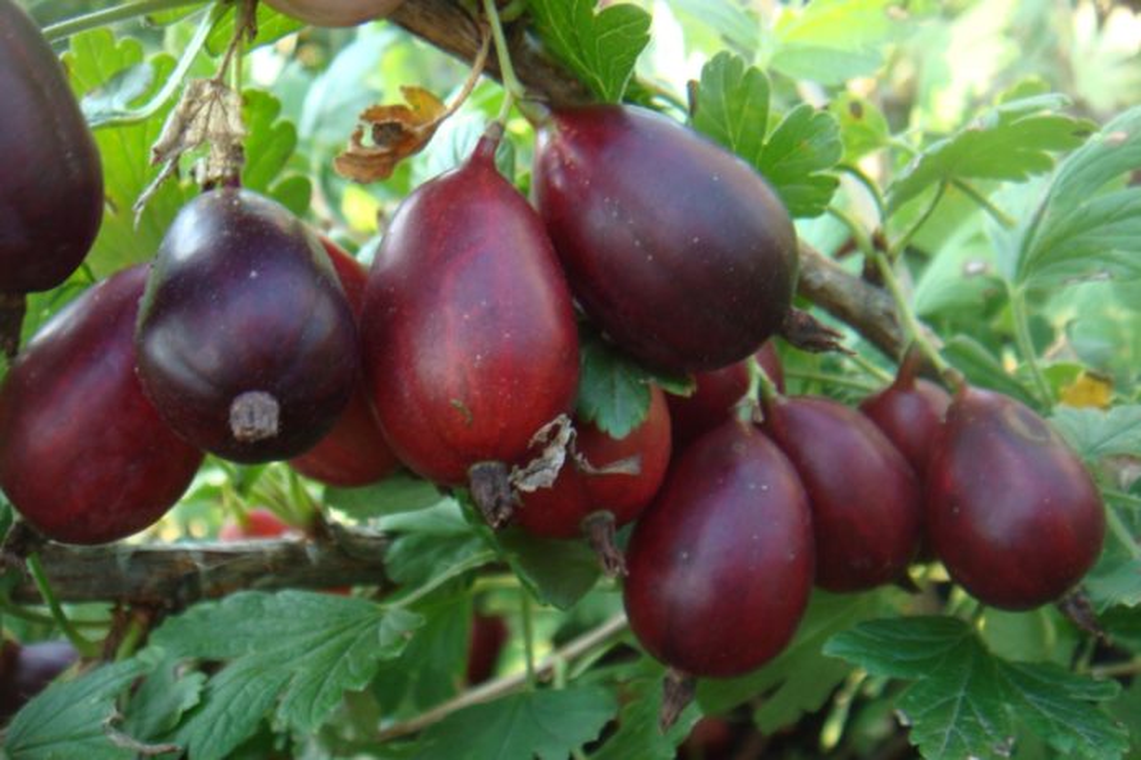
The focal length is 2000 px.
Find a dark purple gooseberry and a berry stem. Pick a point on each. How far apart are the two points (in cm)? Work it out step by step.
Dark purple gooseberry: pixel (467, 325), depth ≈ 14.3 cm
Berry stem: pixel (895, 293), depth ≈ 18.3 cm
Offset in the image plane ≈ 3.7 cm
Depth offset = 18.3 - 14.3 = 4.0 cm
Total distance = √(offset in the image plane² + depth offset²) = √(3.7² + 4.0²) = 5.4 cm
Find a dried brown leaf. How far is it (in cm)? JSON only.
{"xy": [391, 135], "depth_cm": 15.7}
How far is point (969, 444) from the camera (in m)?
0.165
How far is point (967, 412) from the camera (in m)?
0.168
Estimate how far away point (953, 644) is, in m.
0.175
